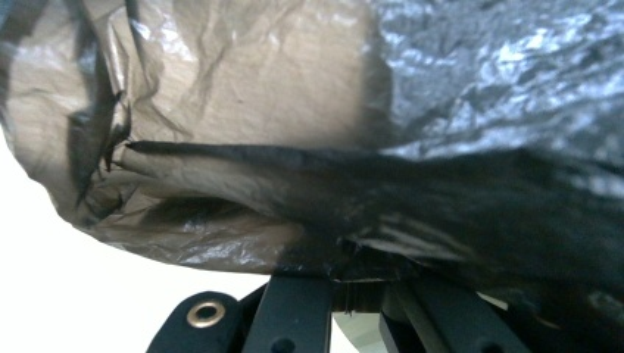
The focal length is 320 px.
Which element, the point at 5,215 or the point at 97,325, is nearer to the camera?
the point at 97,325

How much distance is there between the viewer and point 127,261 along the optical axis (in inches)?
8.44

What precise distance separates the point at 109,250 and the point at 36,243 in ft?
0.14

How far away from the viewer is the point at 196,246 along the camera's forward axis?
0.07m

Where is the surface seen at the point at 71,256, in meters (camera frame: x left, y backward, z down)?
(0.158, -0.207, 0.052)

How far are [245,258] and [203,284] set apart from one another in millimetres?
166

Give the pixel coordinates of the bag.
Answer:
(243,96)

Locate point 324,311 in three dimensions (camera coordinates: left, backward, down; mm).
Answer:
(-2, -62, 26)

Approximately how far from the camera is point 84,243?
21.4 centimetres

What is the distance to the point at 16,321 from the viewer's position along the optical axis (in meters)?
0.18

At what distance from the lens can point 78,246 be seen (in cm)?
21.2

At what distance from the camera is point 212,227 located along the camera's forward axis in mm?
75

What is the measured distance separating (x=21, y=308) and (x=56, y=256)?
0.03m

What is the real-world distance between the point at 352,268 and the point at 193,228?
3.8 cm

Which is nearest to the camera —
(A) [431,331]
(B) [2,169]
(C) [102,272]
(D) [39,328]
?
(A) [431,331]

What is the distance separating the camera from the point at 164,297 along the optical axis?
20.7 cm

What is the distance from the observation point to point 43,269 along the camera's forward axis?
0.20 m

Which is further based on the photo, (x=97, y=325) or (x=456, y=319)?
(x=97, y=325)
